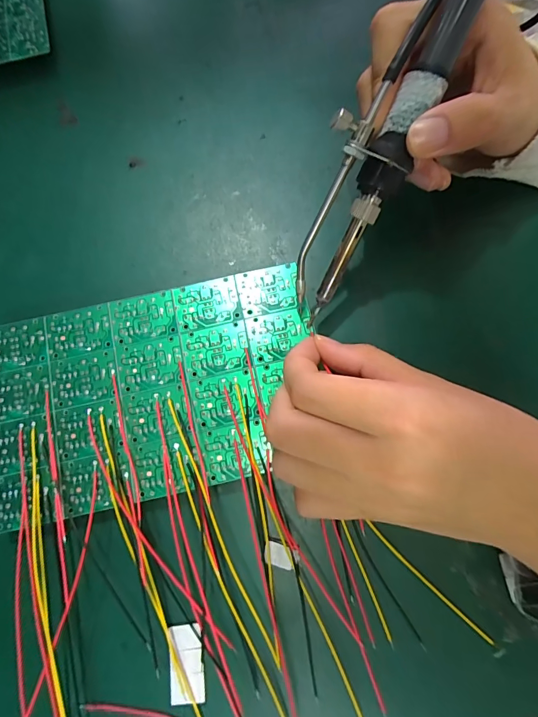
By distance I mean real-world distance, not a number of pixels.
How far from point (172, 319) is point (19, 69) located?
0.207m

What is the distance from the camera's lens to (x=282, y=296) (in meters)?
0.204

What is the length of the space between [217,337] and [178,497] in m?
0.080

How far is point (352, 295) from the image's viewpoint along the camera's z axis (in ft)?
0.711

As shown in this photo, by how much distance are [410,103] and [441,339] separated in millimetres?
120

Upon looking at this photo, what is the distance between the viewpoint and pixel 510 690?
0.620ft

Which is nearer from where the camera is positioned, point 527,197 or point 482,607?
point 482,607

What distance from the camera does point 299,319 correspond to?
0.202m

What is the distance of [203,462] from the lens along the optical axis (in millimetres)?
192

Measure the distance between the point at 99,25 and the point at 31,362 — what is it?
0.807ft

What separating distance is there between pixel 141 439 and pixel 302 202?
0.163 metres

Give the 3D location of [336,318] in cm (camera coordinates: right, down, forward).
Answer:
(3.8, -2.4, 21.6)

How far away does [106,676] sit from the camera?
0.190 metres

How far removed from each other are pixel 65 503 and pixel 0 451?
0.140ft

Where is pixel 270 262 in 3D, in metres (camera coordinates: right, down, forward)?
(0.001, -0.058, 0.222)

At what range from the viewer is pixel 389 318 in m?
0.217

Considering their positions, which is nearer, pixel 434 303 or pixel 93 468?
pixel 93 468

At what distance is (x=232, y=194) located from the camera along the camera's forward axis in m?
0.229

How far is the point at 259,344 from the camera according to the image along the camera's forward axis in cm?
20.0

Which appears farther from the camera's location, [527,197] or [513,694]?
[527,197]

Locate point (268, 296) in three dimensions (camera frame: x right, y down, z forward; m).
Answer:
(-0.001, -0.034, 0.204)
